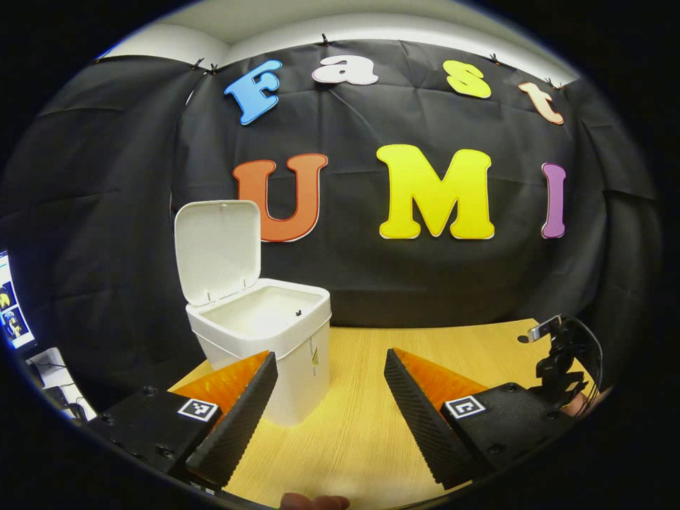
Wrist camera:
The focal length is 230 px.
Question: Find the distance between the spot at 376,209 and the camera. I need it in meters.
Answer: 0.607

Question: distance from camera to the spot at 415,180 in meters?
Answer: 0.570

Question: How far off is the spot at 480,191 from whoever took this picture in meters?
Answer: 0.540

Question: The spot at 376,209 and the spot at 200,397: distance in meters?
Answer: 0.603

Question: How far is the spot at 200,397 from where the picture was taken in meters?
Answer: 0.071

Question: Tell me the distance between the camera and the spot at 309,397. I need it in meters.
Answer: 0.352

Question: What distance separates the spot at 477,137 from the camera in meters?
Answer: 0.509

Question: For this image, determine the depth of the spot at 175,178. I need it in meters.
Answer: 0.610

